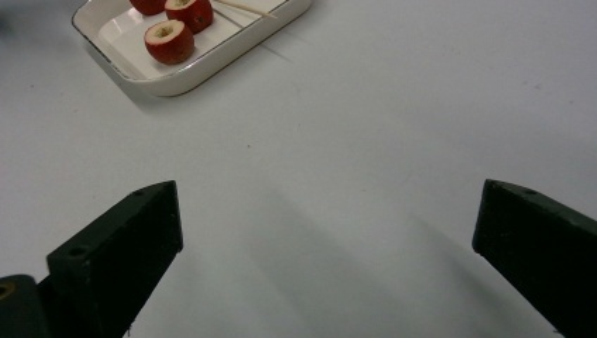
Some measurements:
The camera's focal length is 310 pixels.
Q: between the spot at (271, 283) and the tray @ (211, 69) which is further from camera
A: I'd go with the tray @ (211, 69).
